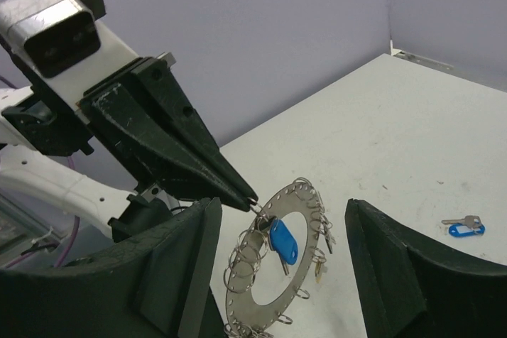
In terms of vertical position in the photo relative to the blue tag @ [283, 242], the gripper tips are further up.
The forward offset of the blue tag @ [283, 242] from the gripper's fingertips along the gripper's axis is 0.026m.
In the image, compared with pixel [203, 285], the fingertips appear higher.
